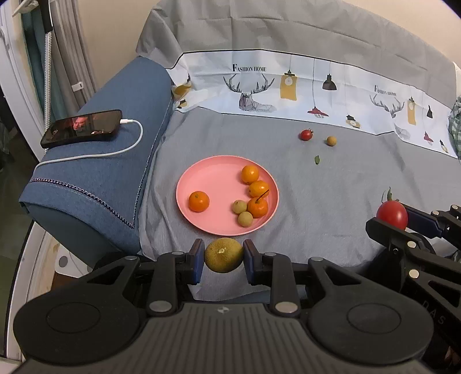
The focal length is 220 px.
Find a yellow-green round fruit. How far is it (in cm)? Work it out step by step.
Location: (224, 255)
Edges: (223, 237), (223, 273)
Size in the image = 273 - 237 = 36 px
Real size ≈ 2.3 cm
Depth = focal length * real size / size in the image = 220 * 2.3 / 36 = 14.1 cm
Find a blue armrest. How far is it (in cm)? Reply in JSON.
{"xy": [115, 173], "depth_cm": 30.6}
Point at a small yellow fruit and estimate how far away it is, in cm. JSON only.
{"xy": [331, 140], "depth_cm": 54.1}
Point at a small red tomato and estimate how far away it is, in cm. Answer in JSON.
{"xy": [305, 135], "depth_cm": 55.4}
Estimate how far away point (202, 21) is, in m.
0.553
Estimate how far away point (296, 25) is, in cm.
55.3
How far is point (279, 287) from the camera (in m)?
0.073
